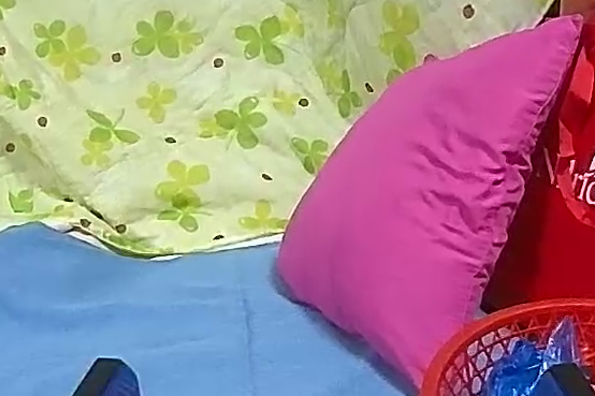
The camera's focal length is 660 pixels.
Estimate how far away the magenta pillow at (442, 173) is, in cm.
68.0
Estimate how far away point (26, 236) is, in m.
0.924
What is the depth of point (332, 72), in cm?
120.4
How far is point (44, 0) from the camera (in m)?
1.167
